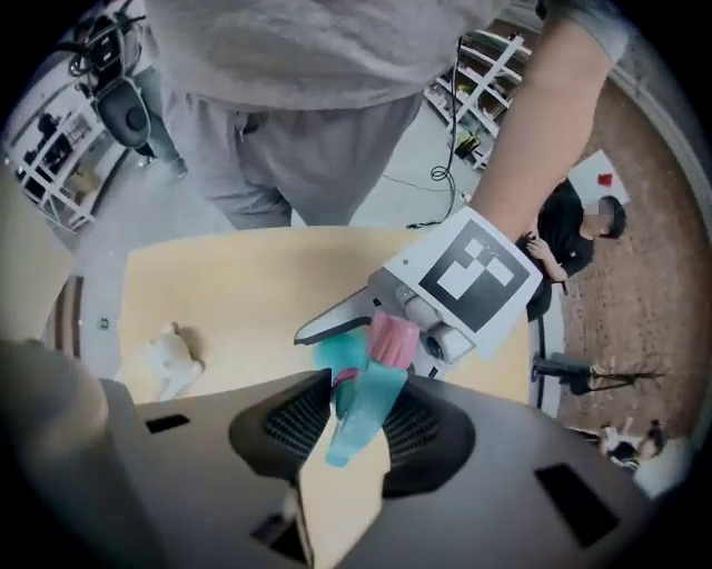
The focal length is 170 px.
1. Is the gap between the camera and the spot at pixel (435,192) smaller than 90 cm?
no
2. Is the gap between the camera and the spot at pixel (376,202) smaller than 70 cm?
no
3. Is the gap between the camera and the spot at pixel (416,190) smaller than 85 cm?
no
4. Is the gap between the camera and the spot at pixel (423,170) smaller than 90 cm?
no
